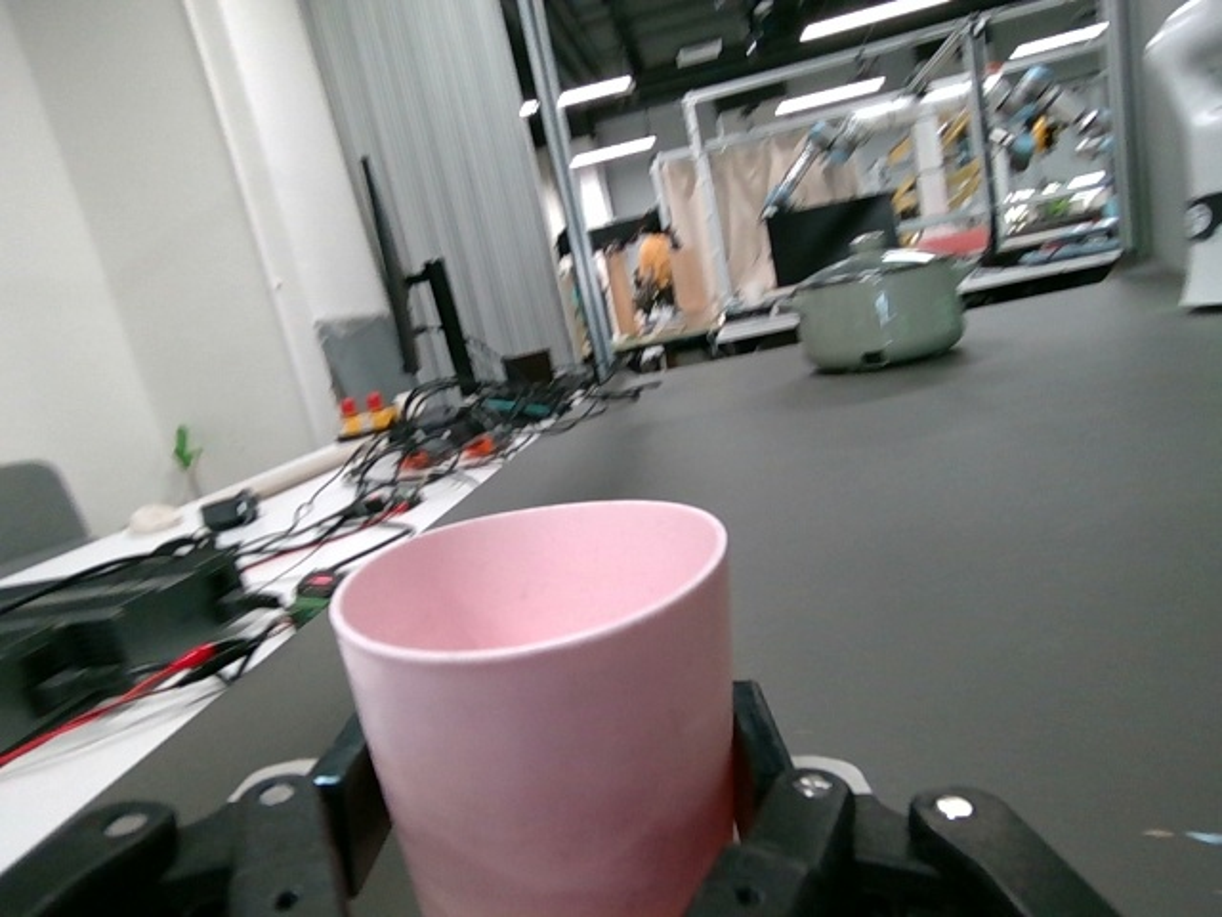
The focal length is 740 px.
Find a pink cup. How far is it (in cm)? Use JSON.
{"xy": [537, 654], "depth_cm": 9.5}
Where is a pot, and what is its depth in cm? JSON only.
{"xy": [875, 310], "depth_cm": 105.9}
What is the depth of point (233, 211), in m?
2.442
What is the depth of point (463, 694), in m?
0.097
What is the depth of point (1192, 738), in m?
0.235
